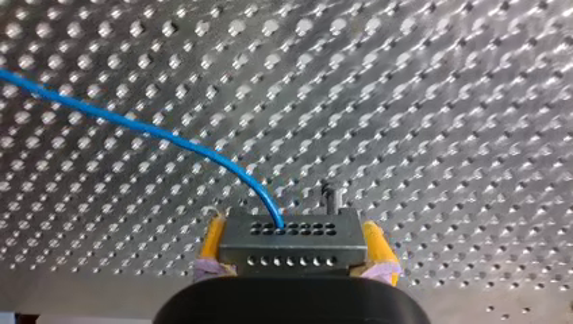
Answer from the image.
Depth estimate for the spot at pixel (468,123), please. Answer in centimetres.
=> Its depth is about 26.4 cm.
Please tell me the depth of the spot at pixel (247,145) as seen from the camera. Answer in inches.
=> Maybe 11.3 in.
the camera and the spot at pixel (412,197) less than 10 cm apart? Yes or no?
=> No.
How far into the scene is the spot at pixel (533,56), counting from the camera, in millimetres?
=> About 238 mm.
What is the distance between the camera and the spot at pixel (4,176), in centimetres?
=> Roughly 31.8 cm from the viewpoint.
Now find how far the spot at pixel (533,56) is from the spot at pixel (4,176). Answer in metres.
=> I'd say 0.379 m.
